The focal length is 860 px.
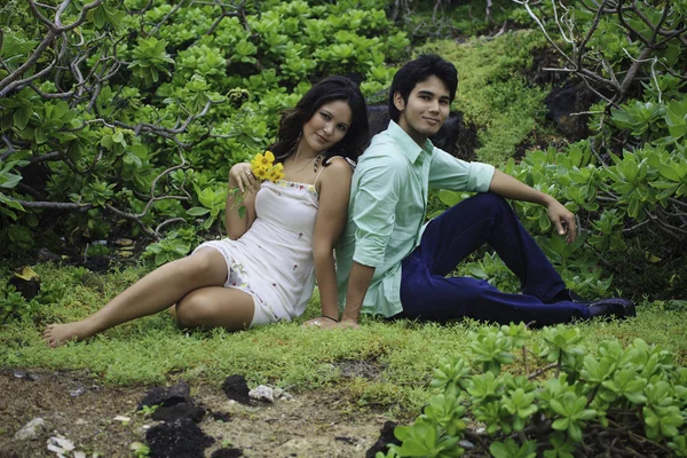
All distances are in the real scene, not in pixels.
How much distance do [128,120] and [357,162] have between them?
83.2 inches

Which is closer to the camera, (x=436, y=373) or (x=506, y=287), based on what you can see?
(x=436, y=373)

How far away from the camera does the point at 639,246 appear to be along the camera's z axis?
4809 mm

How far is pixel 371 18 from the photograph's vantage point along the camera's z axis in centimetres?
775

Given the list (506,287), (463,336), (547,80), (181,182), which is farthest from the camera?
(547,80)

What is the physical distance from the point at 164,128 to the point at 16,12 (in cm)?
111

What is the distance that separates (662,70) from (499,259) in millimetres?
1517

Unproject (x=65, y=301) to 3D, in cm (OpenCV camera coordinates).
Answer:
(-141, 37, 438)

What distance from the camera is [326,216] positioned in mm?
3947

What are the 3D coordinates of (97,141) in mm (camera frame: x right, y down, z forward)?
(-1402, -500, 4922)

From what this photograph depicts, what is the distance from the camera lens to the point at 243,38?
7.14 meters

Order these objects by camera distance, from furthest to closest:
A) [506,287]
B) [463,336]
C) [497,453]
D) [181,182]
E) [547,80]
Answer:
[547,80], [181,182], [506,287], [463,336], [497,453]

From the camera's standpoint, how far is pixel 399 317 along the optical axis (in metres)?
4.06

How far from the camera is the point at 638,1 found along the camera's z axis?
5320 mm

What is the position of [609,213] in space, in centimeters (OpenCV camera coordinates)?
(136, -8, 440)

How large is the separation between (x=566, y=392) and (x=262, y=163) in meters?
2.04

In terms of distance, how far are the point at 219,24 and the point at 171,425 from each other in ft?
17.2

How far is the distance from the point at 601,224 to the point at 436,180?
89cm

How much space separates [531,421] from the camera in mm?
2455

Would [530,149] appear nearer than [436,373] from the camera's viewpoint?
No

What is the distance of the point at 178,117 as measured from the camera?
233 inches

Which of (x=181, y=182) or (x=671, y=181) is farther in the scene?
(x=181, y=182)

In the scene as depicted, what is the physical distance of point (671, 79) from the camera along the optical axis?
15.3 feet
